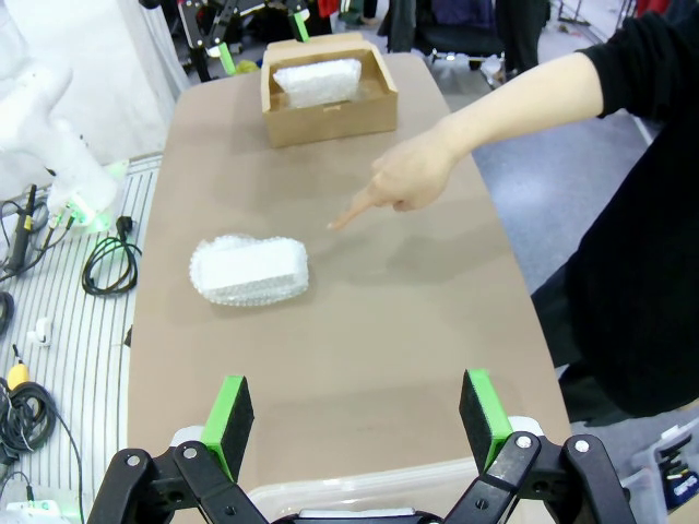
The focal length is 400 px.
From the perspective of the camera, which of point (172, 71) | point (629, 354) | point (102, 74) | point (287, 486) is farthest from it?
point (172, 71)

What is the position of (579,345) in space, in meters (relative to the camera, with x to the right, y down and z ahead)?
(0.434, 0.142, 0.658)

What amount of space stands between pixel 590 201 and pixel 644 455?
127.2 cm

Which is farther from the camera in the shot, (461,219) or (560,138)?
(560,138)

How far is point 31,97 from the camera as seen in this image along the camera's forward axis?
1.737ft

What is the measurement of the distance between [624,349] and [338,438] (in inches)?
18.19

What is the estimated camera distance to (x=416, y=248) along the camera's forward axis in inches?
23.38

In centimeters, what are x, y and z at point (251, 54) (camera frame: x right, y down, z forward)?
(-68.7, -151.5, 245.1)

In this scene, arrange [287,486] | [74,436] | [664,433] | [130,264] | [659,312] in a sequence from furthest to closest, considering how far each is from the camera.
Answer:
[664,433] > [130,264] > [74,436] > [659,312] > [287,486]

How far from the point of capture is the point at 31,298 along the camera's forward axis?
74.5 centimetres

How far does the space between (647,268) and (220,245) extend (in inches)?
23.22

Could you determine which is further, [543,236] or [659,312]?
[543,236]

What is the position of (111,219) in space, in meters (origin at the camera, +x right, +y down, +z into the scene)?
(-0.568, -0.120, 0.831)

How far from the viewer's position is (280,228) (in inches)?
24.65

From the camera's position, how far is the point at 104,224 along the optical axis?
2.695 feet

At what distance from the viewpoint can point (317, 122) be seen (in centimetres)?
68.9

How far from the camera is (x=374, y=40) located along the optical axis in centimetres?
239.8

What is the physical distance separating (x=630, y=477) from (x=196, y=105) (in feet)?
5.802

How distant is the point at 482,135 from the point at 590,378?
547 millimetres

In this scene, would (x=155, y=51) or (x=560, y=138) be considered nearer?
(x=155, y=51)

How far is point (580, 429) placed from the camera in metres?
1.247

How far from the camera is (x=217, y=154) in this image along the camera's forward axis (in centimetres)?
72.9

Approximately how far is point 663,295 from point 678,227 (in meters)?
0.098
